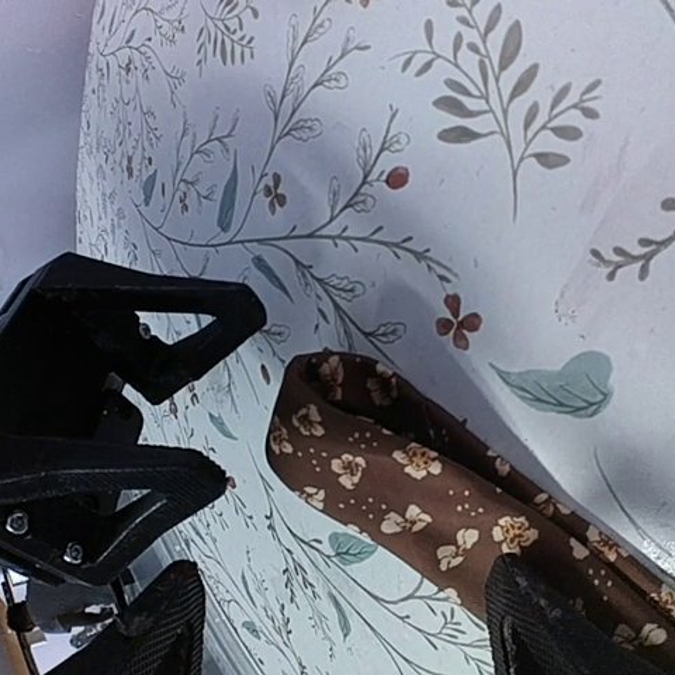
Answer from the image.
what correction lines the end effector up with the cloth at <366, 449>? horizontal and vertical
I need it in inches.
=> Right: 0.2 inches and up: 0.7 inches
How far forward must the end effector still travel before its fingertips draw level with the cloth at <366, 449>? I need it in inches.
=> 0.9 inches
